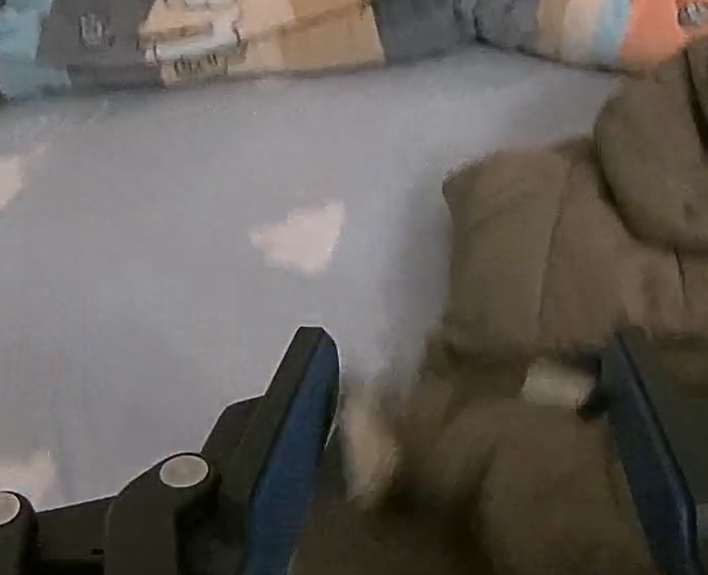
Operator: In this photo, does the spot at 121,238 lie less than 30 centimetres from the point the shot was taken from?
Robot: No.
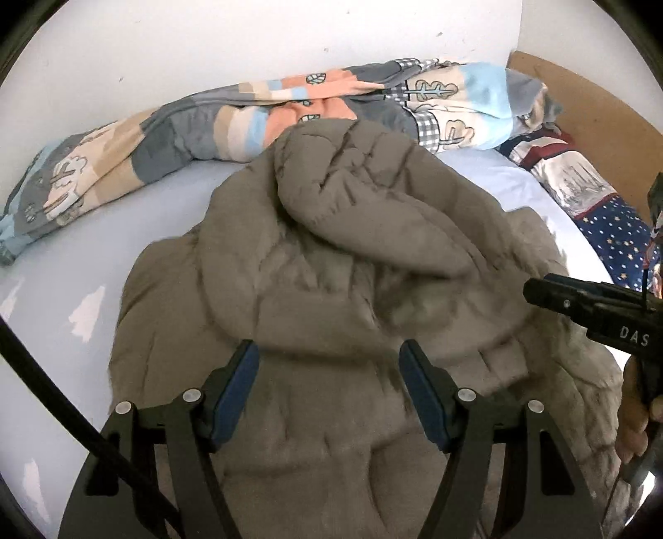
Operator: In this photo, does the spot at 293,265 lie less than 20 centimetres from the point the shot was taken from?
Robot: Yes.
